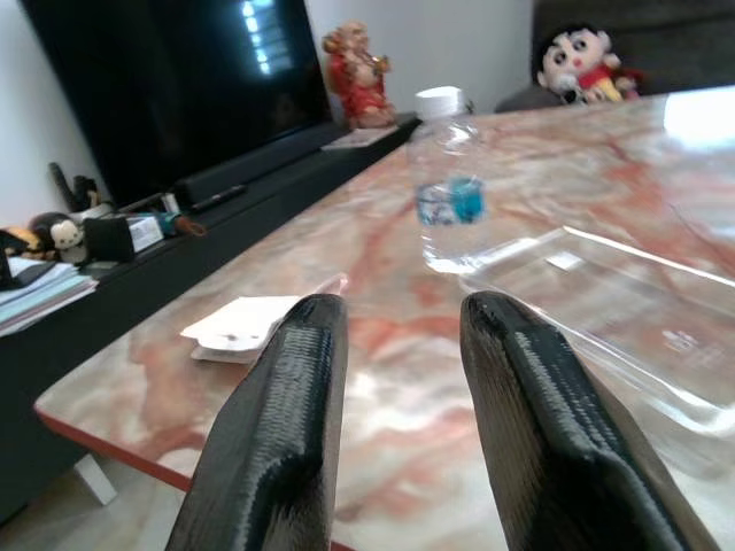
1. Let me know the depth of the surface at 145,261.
I'd say 1057 mm.
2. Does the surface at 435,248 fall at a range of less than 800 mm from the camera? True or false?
true
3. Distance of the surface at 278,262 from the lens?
Looks like 487 mm.
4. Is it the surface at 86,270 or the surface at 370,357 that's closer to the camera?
Should be the surface at 370,357.
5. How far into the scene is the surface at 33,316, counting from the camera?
866 mm.
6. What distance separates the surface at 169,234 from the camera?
1146 mm from the camera.
